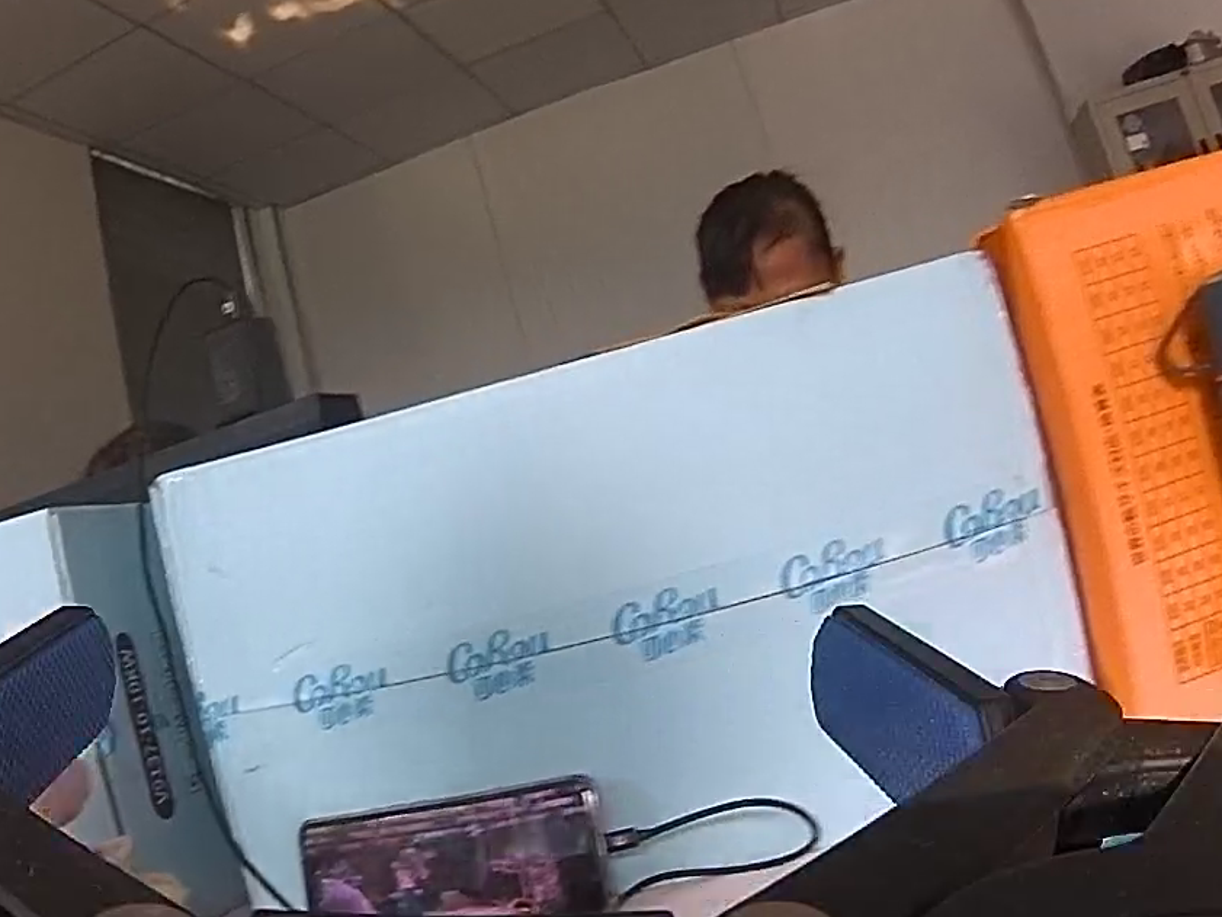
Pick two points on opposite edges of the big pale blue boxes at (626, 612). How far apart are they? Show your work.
Physical size ≈ 23.4 cm
Opposite edges: (558, 367), (683, 815)
Apparent size = √((683 − 558)² + (815 − 367)²) = 465 px
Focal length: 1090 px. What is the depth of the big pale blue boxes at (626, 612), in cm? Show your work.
Distance = focal length × physical size ÷ apparent size = 1090 × 23.4 ÷ 465 = 54.9 cm
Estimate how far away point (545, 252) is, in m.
4.416
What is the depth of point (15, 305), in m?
3.220
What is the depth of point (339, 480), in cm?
55.9
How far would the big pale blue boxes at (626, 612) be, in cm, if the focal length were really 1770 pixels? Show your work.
Distance = focal length × physical size ÷ apparent size = 1770 × 23.4 ÷ 465 = 89.1 cm
